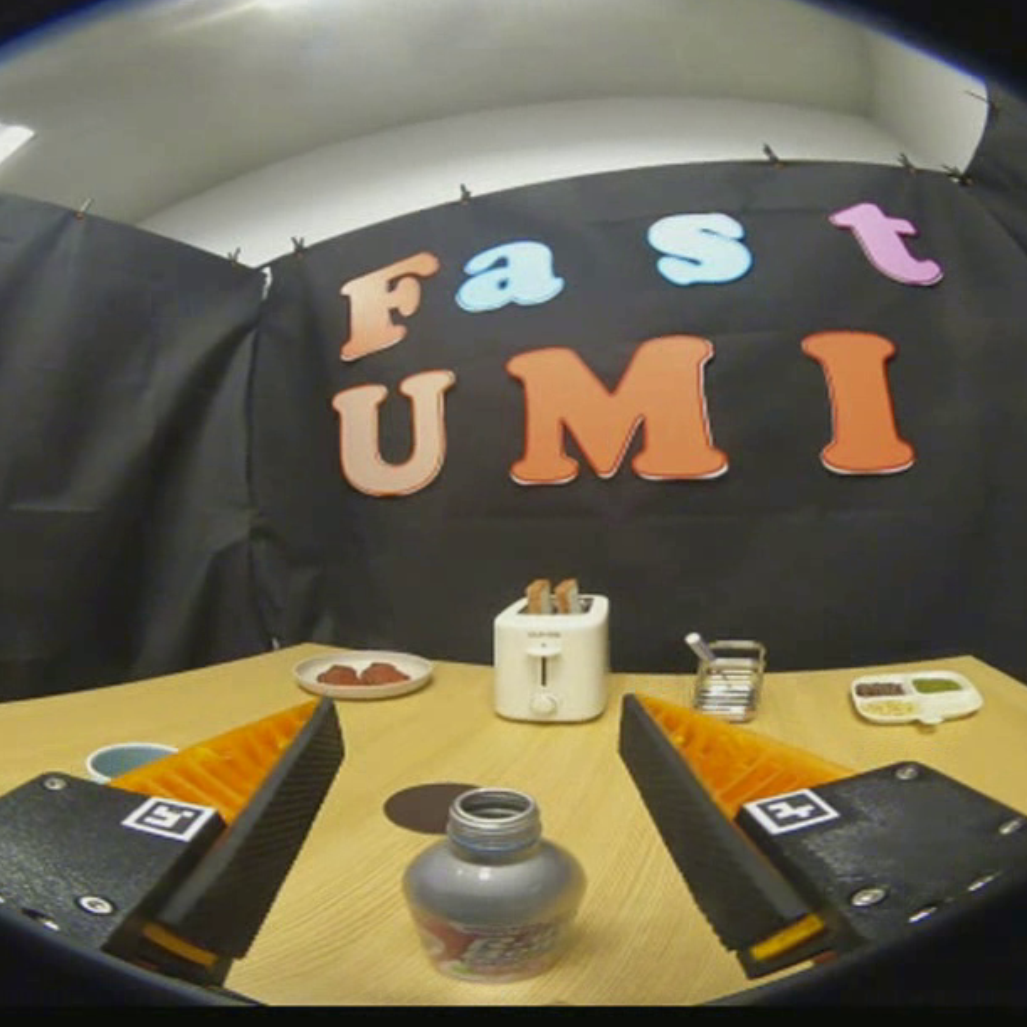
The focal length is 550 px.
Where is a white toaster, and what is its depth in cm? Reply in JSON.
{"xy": [548, 649], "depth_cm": 57.7}
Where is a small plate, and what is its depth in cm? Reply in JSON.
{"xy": [405, 663], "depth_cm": 87.5}
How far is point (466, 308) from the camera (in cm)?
101.1
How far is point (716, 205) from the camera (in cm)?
79.5
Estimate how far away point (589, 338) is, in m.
0.901
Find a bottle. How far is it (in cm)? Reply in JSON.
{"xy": [495, 881], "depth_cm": 16.0}
